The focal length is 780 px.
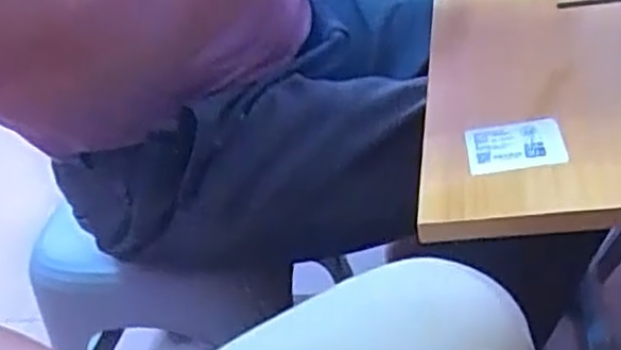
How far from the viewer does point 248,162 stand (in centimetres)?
66.5

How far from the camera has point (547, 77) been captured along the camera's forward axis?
744 mm

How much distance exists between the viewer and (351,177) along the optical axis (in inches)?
25.77

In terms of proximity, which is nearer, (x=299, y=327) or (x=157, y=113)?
(x=299, y=327)

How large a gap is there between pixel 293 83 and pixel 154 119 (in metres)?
0.118

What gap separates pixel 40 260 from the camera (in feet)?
2.683

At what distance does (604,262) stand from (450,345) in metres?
0.634

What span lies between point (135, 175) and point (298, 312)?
29.8 centimetres

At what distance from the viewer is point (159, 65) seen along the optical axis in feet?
2.014

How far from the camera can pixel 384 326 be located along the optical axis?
15.23 inches

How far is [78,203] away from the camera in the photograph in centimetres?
70.9

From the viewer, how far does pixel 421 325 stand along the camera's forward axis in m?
0.379

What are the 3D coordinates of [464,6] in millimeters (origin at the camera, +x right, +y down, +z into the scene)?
(141, -154, 710)

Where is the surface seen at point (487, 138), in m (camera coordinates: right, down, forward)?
(0.113, -0.023, 0.488)

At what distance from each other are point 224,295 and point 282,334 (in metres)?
0.362

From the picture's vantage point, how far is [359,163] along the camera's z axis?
653 millimetres

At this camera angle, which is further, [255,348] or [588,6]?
[588,6]

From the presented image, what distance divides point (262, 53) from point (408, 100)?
13.9 cm

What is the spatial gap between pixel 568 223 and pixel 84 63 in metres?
0.350

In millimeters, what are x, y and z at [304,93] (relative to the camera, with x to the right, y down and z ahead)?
(-3, -69, 677)
